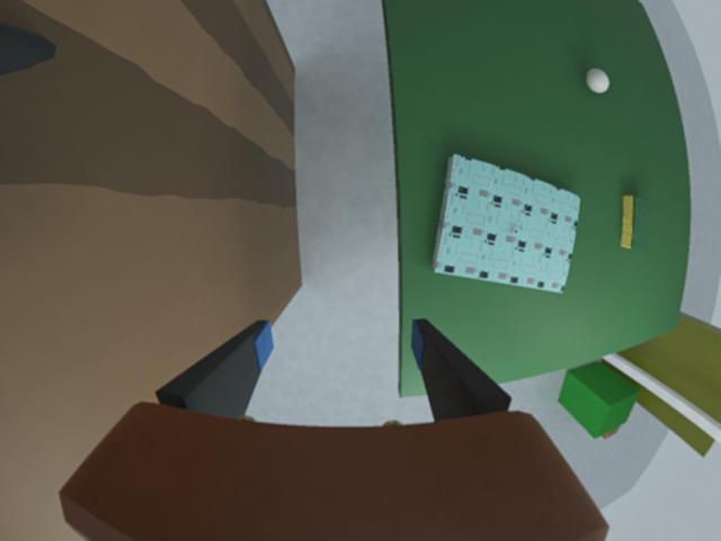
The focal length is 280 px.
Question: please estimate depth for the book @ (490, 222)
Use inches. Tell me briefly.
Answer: Around 14.5 inches.

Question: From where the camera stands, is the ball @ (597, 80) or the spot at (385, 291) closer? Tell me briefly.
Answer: I'd say the ball @ (597, 80).

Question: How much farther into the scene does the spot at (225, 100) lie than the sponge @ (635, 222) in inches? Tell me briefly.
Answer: Roughly 4.8 inches farther from the camera.

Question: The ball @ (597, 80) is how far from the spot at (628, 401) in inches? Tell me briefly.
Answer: I get 71.1 inches.

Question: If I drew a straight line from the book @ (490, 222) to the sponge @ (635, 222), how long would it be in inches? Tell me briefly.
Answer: 14.0 inches

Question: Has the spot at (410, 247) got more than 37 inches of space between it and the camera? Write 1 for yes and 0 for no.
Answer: 0

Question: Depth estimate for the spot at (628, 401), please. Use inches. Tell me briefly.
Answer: About 40.1 inches from the camera.

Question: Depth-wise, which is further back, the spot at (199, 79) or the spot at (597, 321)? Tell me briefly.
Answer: The spot at (597, 321) lies farther out.

